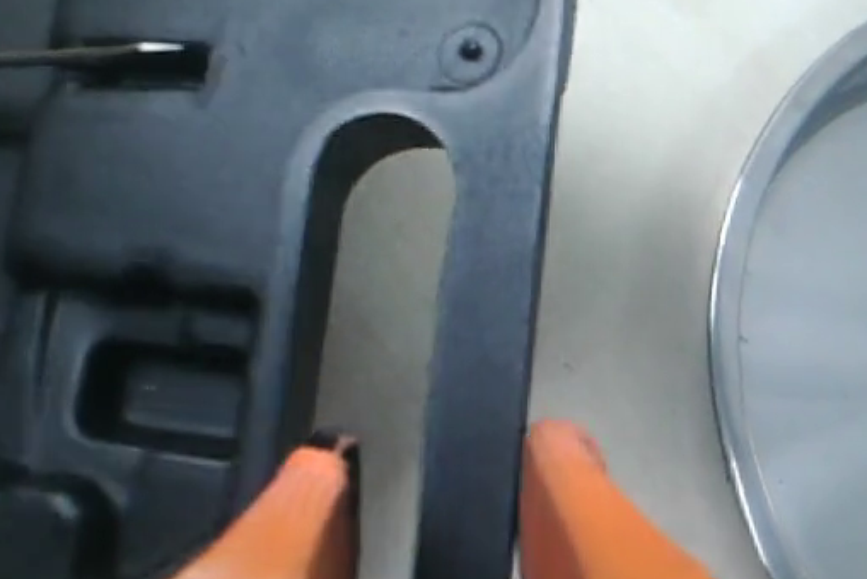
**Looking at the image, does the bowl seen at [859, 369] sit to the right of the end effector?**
Yes

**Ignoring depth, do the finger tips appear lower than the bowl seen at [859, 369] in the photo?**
Yes

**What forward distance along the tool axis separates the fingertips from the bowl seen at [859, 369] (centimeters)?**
13.5 centimetres

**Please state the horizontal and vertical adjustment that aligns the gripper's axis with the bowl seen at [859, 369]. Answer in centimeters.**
13.2 centimetres to the right; 5.2 centimetres down

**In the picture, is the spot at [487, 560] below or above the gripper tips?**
Below

